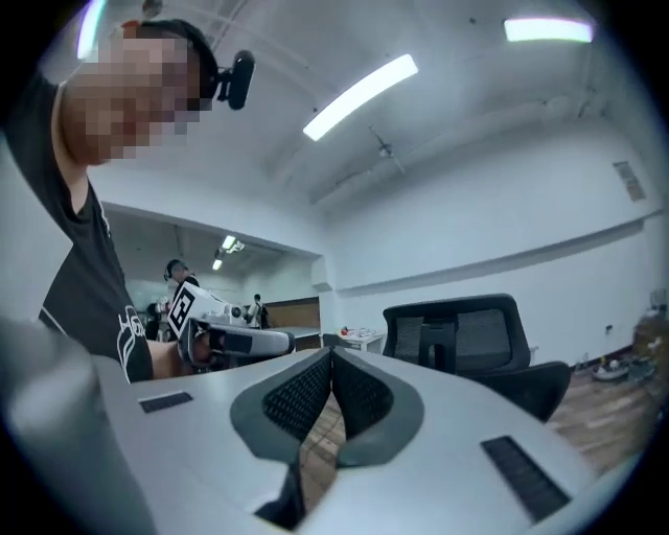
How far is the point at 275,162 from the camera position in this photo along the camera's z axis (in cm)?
219.3

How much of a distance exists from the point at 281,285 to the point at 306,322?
130.1cm

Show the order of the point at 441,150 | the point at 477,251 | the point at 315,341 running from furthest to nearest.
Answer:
the point at 315,341 → the point at 441,150 → the point at 477,251

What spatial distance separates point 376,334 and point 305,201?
2.548 m

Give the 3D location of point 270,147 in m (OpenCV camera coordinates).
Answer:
(-0.959, -1.800, 1.931)

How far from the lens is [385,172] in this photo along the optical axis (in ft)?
7.203

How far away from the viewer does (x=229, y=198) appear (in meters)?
1.780

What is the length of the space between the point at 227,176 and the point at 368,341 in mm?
2931

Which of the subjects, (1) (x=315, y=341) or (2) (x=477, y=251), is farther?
(1) (x=315, y=341)

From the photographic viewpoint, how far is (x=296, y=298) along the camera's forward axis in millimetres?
3592

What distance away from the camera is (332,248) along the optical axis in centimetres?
290.8

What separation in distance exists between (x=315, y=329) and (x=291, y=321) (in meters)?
1.022

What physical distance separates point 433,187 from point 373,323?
6.928 ft

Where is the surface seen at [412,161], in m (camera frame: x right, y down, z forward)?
(1.157, -1.583, 1.941)

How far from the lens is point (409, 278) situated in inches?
77.59

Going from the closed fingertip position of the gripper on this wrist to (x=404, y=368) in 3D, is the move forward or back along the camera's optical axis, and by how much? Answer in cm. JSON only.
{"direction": "back", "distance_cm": 2.7}

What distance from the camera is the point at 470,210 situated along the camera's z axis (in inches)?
57.12

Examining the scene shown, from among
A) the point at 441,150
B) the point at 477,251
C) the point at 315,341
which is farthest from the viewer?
the point at 315,341

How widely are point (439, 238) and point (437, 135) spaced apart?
4.250 feet

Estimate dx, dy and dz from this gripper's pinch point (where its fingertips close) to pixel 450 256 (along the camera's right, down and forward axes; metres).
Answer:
(1.347, -0.186, 1.483)

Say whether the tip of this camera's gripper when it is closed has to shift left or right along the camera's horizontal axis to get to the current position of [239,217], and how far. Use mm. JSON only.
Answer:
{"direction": "left", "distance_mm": 1244}

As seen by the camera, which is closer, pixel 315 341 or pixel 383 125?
pixel 383 125

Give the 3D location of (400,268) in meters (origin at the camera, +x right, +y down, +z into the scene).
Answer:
(0.883, 0.001, 2.001)

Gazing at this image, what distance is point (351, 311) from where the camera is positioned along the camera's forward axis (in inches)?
100.43

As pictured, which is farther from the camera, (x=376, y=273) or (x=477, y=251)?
(x=376, y=273)

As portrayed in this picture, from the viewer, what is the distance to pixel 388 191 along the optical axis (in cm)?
225.3

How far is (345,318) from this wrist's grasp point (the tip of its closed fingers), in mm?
2636
